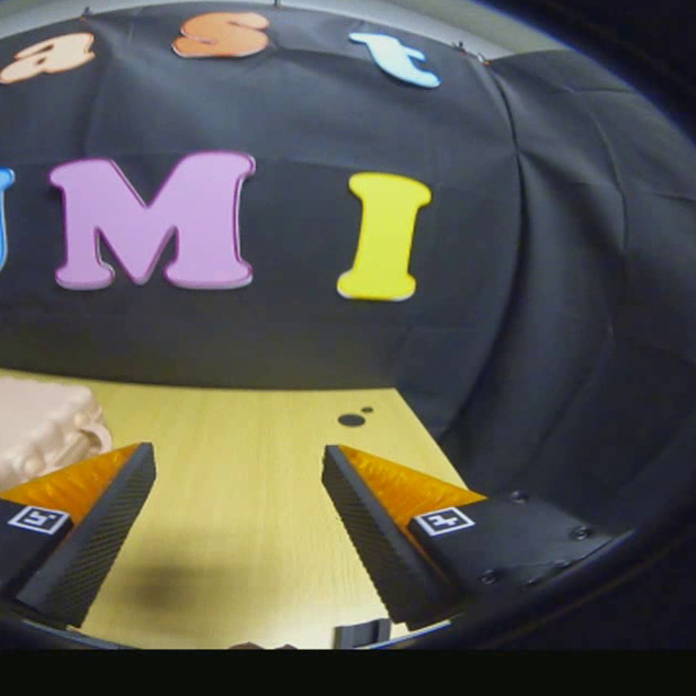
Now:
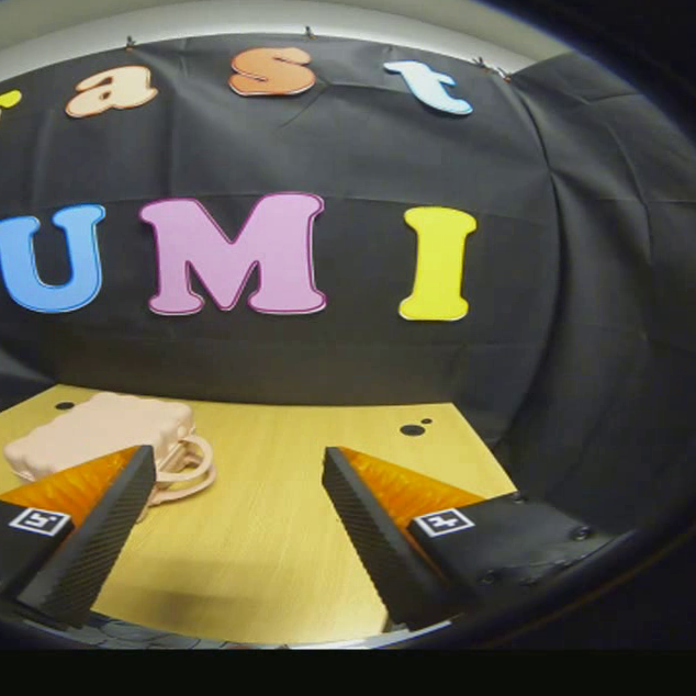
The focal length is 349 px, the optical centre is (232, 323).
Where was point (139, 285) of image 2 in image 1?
[46, 256]
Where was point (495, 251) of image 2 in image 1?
[449, 228]
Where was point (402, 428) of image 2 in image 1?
[340, 417]
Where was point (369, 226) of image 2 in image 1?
[307, 193]
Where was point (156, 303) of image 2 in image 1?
[62, 275]
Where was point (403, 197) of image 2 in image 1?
[349, 162]
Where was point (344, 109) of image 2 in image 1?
[294, 72]
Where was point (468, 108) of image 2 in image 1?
[435, 81]
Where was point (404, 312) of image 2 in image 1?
[343, 288]
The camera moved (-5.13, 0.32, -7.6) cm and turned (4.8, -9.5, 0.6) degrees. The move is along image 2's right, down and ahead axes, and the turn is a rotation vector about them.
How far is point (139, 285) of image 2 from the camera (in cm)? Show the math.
Same point in image 1: (46, 256)
Lens distortion: too large to triangulate
Depth by eye ~ 73.0 cm
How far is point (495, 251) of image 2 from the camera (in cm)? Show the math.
Same point in image 1: (449, 228)
Lens distortion: too large to triangulate
Depth by eye ~ 59.5 cm
